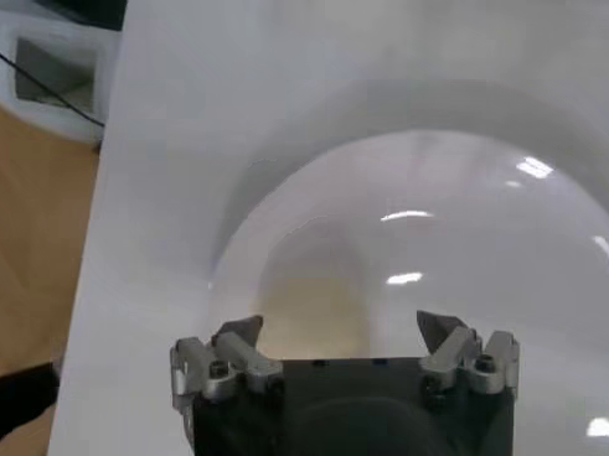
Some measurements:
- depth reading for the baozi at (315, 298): 29.9 cm.
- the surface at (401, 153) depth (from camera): 28.1 cm.
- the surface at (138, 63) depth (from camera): 31.8 cm.
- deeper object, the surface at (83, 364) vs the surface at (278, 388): The surface at (83, 364).
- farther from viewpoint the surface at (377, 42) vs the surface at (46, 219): The surface at (46, 219).
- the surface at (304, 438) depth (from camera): 12.3 cm.
